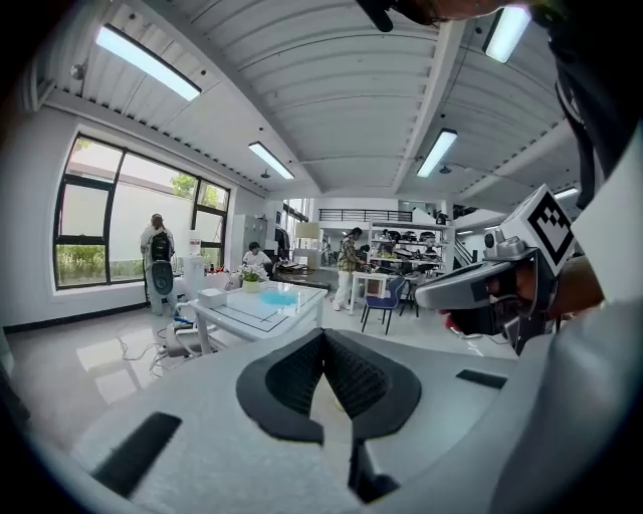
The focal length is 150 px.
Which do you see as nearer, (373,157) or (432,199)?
(373,157)

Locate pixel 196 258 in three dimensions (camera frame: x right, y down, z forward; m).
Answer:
(-2.253, 0.073, 2.295)

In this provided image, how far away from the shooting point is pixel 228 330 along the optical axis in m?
0.572

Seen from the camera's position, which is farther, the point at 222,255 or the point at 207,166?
the point at 222,255

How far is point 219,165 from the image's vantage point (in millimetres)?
2713

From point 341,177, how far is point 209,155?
2967 mm

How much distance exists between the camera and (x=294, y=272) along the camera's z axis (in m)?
5.015

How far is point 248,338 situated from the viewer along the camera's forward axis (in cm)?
53.0

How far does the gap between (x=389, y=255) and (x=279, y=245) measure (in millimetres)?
3495

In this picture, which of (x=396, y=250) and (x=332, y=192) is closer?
(x=396, y=250)

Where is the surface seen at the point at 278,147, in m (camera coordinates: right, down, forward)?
(-0.756, -1.928, 2.334)

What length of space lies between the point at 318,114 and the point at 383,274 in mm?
2626

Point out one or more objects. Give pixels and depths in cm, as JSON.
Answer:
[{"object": "table", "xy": [252, 313], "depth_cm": 68.7}]

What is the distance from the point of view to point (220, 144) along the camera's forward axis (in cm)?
206.8

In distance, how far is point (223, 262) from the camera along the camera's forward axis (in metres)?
3.622

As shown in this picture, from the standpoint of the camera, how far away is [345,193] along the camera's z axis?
154.76 inches

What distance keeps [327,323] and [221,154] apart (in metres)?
3.724

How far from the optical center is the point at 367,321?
7.576ft
